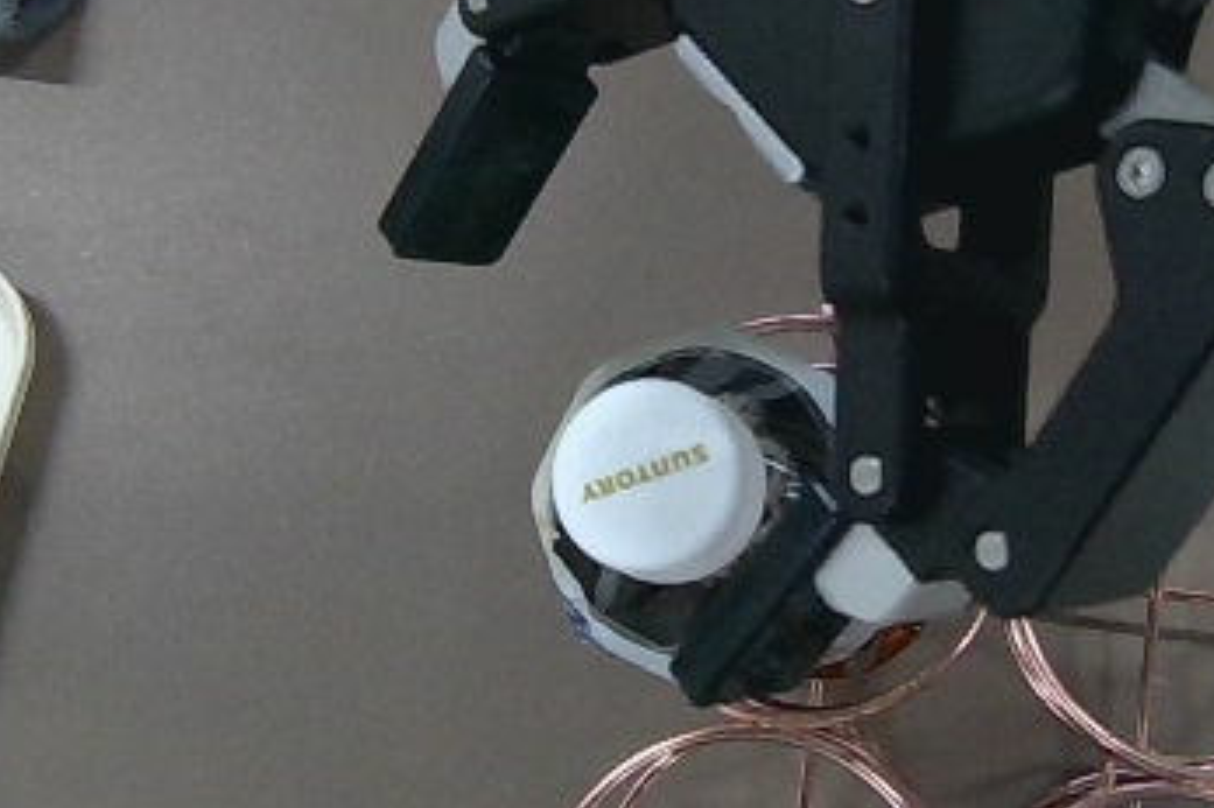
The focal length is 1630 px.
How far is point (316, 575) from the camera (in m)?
0.479
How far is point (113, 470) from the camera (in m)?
0.491
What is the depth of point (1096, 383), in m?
0.176
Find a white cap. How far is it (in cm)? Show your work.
Position in the image: (655, 466)
Edge pixels: (613, 569), (700, 394)
Size in the image = sqrt((700 - 613)^2 + (569 - 394)^2) = 195 px
True size: about 3.2 cm
Distance = focal length * true size / size in the image = 1630 * 3.2 / 195 = 26.7 cm
